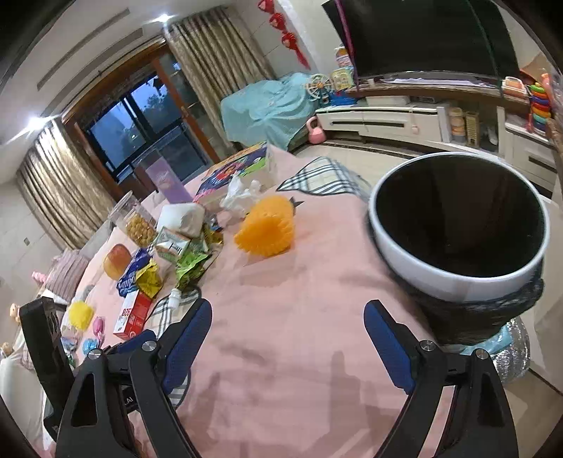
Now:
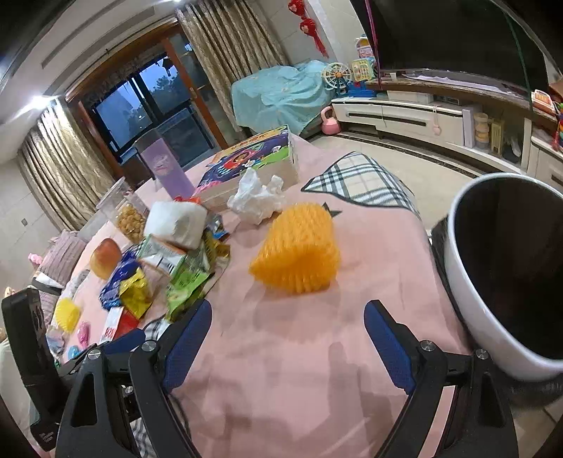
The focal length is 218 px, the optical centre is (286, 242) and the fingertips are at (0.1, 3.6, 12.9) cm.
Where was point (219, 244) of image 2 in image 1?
[214, 232]
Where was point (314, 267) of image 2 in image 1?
[276, 234]
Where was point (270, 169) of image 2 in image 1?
[252, 177]
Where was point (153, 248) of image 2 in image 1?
[165, 236]
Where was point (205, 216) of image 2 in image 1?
[203, 214]
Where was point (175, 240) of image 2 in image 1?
[181, 230]
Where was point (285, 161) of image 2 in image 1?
[263, 169]
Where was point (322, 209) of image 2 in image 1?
[287, 199]
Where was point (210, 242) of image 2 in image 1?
[208, 231]
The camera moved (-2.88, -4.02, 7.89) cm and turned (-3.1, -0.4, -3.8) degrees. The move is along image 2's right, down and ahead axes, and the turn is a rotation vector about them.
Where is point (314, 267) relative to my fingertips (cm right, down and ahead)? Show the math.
Match in image 1: (276, 234)
Lens distortion: small
With the camera's turn undone = (276, 234) rotated by (3.1, 0.4, 3.8) degrees = (278, 222)
Parallax in y = 222 - 267 = -45 px
Pixels from centre = 222 - 242 = -20 px
Depth = (focal length * move down - pixels from centre * move ahead) / parallax = (218 * (-4.02) - (-20) * 7.89) / (-45) = (-876.36 - (-157.8)) / (-45) = -718.56 / (-45) = 16.0 cm
Right of the camera = (x - centre x) * depth / focal length = (314 - 286) * 16.0 / 218 = 2.1 cm
Down from the camera = (y - centre y) * depth / focal length = (267 - 242) * 16.0 / 218 = 1.8 cm
From the fingertips = (right, down, depth) - fingertips = (2.1, 1.8, 16.0) - (0.1, 3.6, 12.9) = (2.0, -1.8, 3.1) cm
If I closed now, would that point be between the fingertips? no
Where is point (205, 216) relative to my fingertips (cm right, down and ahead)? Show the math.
Match in image 1: (203, 214)
Lens distortion: too large to triangulate
Estimated depth: about 23.6 cm
Right of the camera: about -9.3 cm
Down from the camera: about -2.9 cm
From the fingertips = (right, down, depth) - fingertips = (-9.3, -2.9, 23.6) - (0.1, 3.6, 12.9) = (-9.4, -6.5, 10.7) cm
If I closed now, would that point be between the fingertips? no
